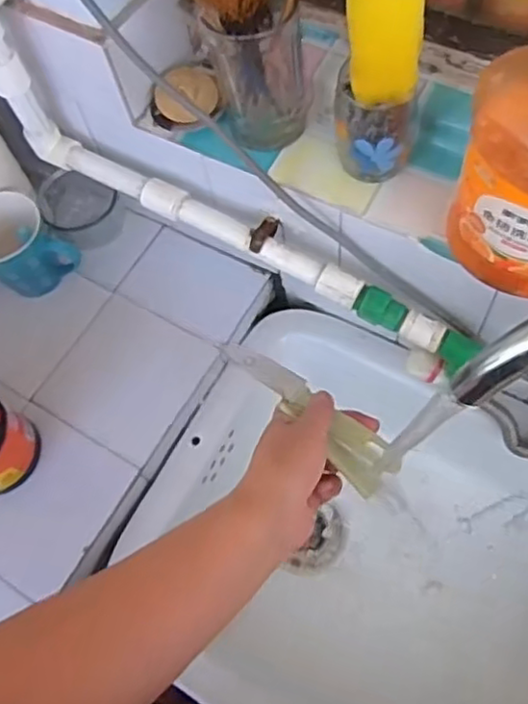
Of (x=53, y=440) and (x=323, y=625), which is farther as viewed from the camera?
(x=323, y=625)

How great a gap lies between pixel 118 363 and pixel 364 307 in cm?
30.4

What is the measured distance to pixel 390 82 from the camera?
0.501 metres

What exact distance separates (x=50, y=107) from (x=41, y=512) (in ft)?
1.409

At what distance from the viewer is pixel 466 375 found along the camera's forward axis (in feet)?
1.124

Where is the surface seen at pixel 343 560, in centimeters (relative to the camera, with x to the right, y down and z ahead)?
(10.0, 24.9, 85.3)

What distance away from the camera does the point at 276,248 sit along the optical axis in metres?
0.648

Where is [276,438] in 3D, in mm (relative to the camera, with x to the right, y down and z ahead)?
(10, 55, 467)

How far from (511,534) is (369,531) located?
16.6 cm

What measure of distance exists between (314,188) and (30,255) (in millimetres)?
314

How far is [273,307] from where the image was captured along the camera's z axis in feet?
2.676

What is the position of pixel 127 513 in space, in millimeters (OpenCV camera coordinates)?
(-138, 160, 716)

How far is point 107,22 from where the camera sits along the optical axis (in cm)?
53.5

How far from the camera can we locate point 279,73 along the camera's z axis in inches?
21.44

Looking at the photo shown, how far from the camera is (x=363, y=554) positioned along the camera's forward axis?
0.850 m

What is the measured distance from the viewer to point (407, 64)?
491mm

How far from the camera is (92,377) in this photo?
77.1cm

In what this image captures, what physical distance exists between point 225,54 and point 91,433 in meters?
0.425

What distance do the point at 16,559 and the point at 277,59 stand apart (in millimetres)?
567
